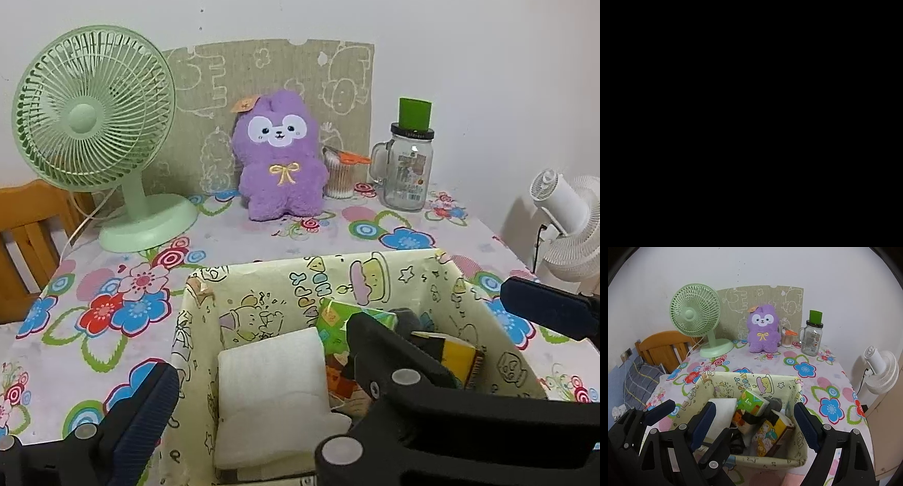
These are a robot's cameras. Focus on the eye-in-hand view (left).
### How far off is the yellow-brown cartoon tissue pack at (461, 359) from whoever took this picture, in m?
0.161

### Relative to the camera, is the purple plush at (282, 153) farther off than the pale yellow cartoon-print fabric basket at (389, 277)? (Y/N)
Y.

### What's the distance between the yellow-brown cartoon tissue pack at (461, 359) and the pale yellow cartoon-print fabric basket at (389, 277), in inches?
3.5

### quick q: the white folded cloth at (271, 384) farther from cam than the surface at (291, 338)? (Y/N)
N.

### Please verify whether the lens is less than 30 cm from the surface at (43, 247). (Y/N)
N.

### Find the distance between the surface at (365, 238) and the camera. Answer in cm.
43.6

